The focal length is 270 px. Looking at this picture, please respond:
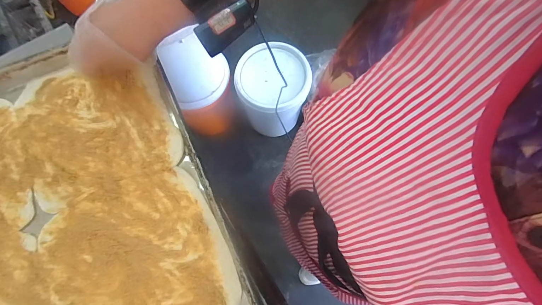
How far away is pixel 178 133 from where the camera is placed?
354mm

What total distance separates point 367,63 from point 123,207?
1.010ft

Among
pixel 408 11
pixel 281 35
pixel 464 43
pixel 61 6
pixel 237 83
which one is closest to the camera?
pixel 464 43

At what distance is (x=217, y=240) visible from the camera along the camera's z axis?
0.316 meters

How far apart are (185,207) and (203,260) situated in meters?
0.065

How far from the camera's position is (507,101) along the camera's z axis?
143 mm

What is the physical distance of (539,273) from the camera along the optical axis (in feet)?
0.481

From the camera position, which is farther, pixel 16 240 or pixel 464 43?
pixel 16 240

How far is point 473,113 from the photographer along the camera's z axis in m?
0.156

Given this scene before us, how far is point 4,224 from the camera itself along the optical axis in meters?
0.321

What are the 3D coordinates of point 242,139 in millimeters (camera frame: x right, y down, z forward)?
(-149, -67, 1421)

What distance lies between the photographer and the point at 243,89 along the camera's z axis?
1074 mm

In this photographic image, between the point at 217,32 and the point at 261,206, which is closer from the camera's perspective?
the point at 217,32

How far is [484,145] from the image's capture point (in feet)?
0.499

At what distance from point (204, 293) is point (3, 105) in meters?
0.364

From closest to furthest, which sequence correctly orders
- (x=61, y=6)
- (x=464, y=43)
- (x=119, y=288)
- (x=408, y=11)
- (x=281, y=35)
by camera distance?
(x=464, y=43)
(x=408, y=11)
(x=119, y=288)
(x=281, y=35)
(x=61, y=6)

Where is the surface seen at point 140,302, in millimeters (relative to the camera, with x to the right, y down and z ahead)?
(-143, 164, 298)

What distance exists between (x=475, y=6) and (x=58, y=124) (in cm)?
44.5

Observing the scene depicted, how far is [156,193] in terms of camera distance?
0.332 m

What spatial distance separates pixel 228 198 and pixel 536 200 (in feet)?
3.567

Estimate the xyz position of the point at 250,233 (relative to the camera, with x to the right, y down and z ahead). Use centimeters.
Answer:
(-8.8, 34.4, 115.4)

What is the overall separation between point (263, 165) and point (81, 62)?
107.2 cm

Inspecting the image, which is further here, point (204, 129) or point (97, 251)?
point (204, 129)
